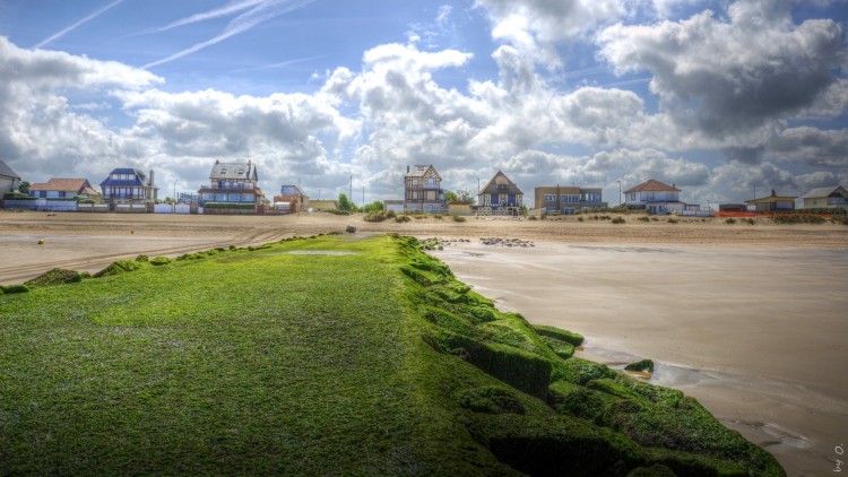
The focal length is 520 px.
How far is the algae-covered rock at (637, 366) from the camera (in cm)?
578.5
